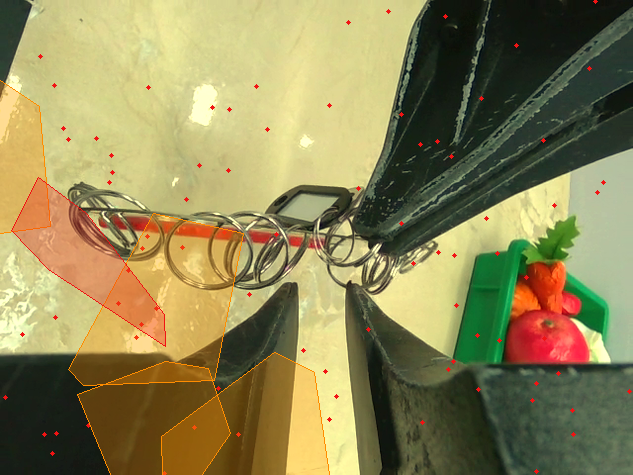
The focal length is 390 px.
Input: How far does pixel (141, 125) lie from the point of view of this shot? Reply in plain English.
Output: Its depth is about 11.2 inches.
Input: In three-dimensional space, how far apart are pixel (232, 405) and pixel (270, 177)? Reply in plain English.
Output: The distance is about 11.8 inches.
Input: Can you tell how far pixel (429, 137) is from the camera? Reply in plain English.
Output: Estimated at 4.6 inches.
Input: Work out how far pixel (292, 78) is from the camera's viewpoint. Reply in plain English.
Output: Maybe 14.0 inches.
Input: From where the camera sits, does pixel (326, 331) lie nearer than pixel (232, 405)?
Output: nope
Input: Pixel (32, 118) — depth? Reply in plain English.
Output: Estimated at 9.8 inches.
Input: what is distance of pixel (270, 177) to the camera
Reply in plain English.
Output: Depth: 13.3 inches.
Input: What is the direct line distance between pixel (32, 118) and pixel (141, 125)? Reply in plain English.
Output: Straight line: 2.6 inches.
